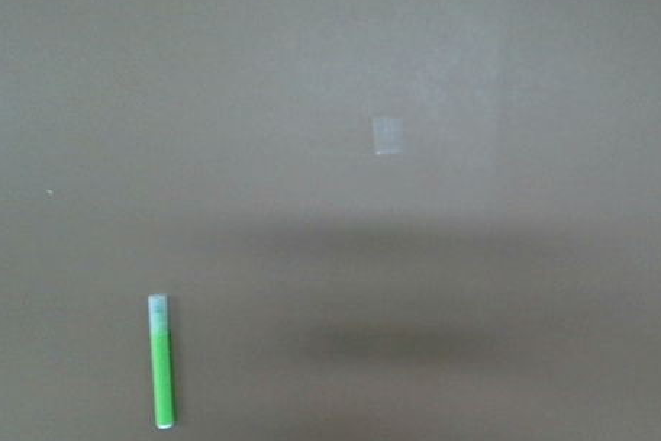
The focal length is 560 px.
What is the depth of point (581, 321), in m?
0.509
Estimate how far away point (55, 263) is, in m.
0.512
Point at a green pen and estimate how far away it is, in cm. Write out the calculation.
Pixel: (164, 401)
Edge pixels: (157, 294), (165, 428)
Apparent size = √((165 - 157)² + (428 - 294)²) = 134 px
Real size ≈ 13.3 cm
Distance = focal length × real size / apparent size = 560 × 13.3 / 134 = 55.6 cm
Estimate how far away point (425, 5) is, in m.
0.449
